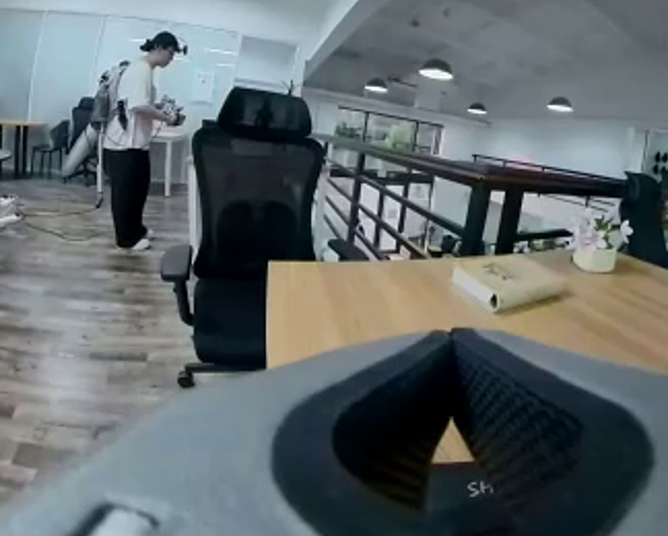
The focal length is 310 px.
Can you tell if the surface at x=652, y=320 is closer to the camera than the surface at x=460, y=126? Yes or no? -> Yes.
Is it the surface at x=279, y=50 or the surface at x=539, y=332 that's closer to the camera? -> The surface at x=539, y=332.
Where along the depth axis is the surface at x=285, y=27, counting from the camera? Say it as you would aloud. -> Fourteen feet.
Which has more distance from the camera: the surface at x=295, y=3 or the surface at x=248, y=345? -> The surface at x=295, y=3.
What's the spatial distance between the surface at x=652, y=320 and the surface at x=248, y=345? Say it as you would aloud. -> Three feet.
